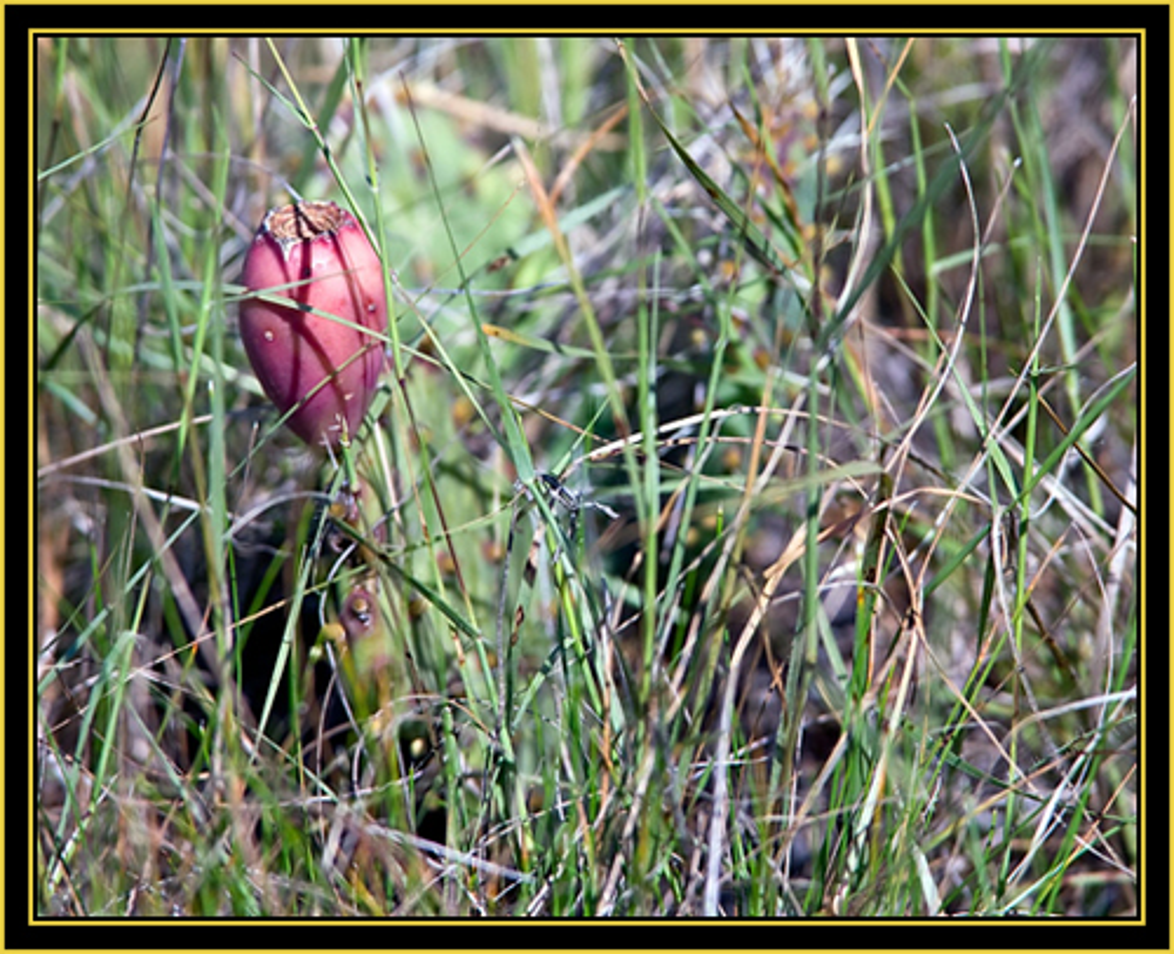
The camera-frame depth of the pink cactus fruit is 41.5 centimeters.
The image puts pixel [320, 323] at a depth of 41.5 centimeters.
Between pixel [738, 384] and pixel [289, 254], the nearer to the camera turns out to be pixel [289, 254].
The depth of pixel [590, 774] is 40.5 centimeters.
